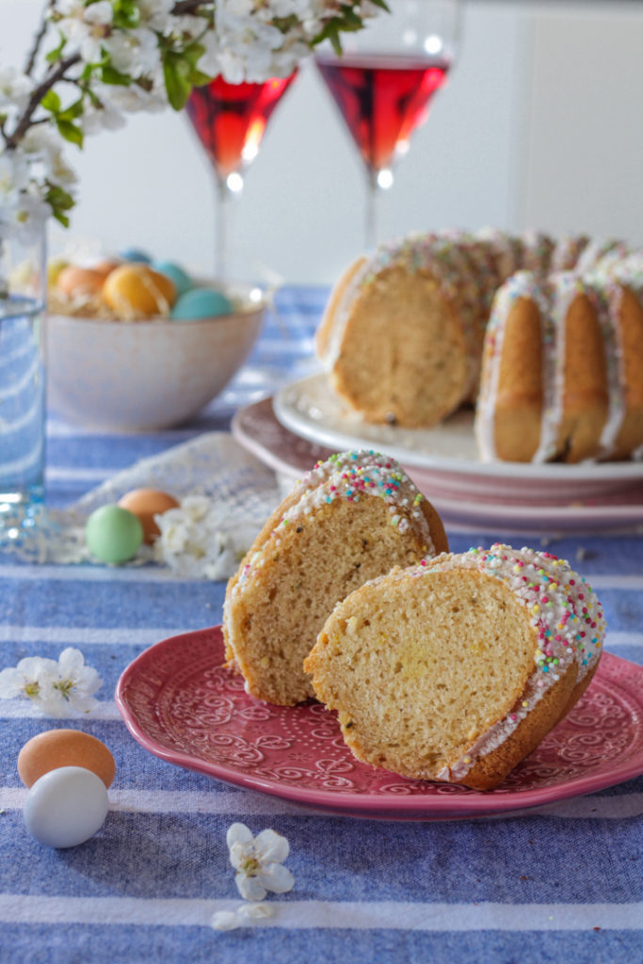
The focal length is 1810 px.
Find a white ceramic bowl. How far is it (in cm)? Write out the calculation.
Pixel: (144, 367)
Edges: (47, 383), (251, 346)
Size in pixels = sqrt((251 - 47)**2 + (383 - 346)**2) = 207 px
True size ~ 12.7 cm
Distance = focal length * true size / size in pixels = 1810 * 12.7 / 207 = 111.0 cm
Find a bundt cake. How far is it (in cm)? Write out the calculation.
Pixel: (458, 663)
Edges: (328, 706), (600, 610)
Size in pixels = sqrt((600 - 328)**2 + (706 - 610)**2) = 288 px
True size ~ 11.2 cm
Distance = focal length * true size / size in pixels = 1810 * 11.2 / 288 = 70.4 cm
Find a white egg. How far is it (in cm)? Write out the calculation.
Pixel: (66, 807)
Edges: (29, 832), (103, 781)
Size in pixels = sqrt((103 - 29)**2 + (832 - 781)**2) = 90 px
True size ~ 3.3 cm
Distance = focal length * true size / size in pixels = 1810 * 3.3 / 90 = 66.4 cm
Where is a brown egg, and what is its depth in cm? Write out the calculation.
Pixel: (65, 755)
Edges: (18, 755), (112, 756)
Size in pixels = sqrt((112 - 18)**2 + (756 - 755)**2) = 94 px
True size ~ 3.7 cm
Distance = focal length * true size / size in pixels = 1810 * 3.7 / 94 = 71.2 cm
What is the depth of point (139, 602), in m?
0.886
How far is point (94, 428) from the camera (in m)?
1.150
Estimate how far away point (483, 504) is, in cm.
97.7
